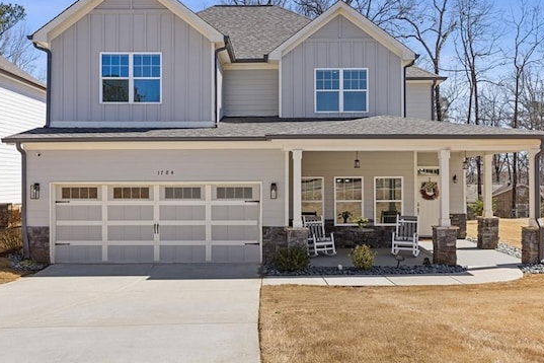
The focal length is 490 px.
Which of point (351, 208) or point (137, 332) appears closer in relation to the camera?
point (137, 332)

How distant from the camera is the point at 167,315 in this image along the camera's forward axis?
289 inches

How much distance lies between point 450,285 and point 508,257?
163 inches

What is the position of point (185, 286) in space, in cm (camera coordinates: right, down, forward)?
(-169, 206, 957)

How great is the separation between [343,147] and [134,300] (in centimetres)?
575

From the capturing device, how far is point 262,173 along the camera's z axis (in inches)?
469

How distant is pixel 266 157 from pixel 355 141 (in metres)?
2.19

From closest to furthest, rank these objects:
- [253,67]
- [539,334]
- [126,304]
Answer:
1. [539,334]
2. [126,304]
3. [253,67]

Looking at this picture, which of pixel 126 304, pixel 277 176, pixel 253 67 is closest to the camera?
pixel 126 304

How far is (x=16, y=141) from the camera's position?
11.3m

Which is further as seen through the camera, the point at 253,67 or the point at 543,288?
the point at 253,67

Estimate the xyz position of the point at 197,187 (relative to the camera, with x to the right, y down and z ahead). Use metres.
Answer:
(-1.86, 0.14, 12.07)

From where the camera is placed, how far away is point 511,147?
11.7m

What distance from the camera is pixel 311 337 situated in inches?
233

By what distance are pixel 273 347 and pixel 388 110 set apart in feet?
32.7

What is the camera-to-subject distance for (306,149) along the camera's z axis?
37.3 ft

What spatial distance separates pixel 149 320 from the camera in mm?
7055

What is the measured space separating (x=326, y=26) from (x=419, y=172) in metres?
5.49

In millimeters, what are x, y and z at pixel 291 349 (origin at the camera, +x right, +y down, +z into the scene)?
(218, 1905, 5568)

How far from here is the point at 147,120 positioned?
41.7ft

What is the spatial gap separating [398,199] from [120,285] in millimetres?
8604

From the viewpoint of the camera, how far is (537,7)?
29.5 meters

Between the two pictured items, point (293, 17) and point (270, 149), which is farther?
point (293, 17)
